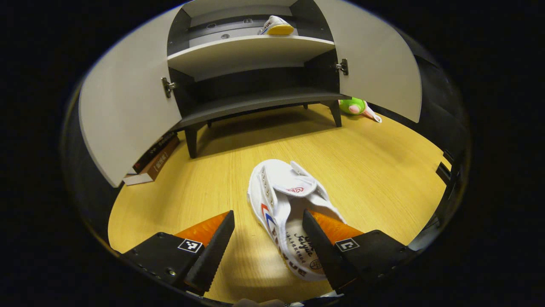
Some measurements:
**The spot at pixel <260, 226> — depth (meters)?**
The spot at pixel <260, 226> sits about 0.164 meters away.

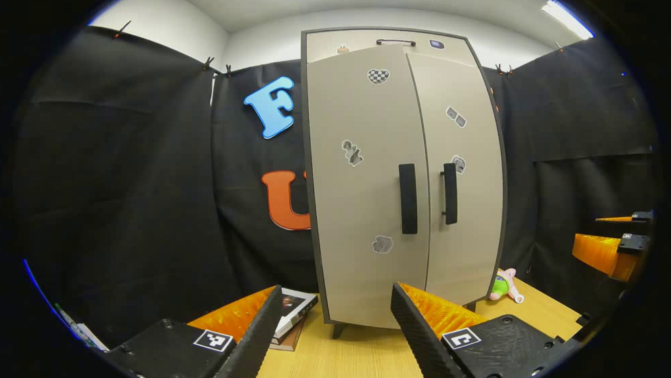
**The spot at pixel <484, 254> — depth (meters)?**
The spot at pixel <484, 254> sits about 0.435 meters away.

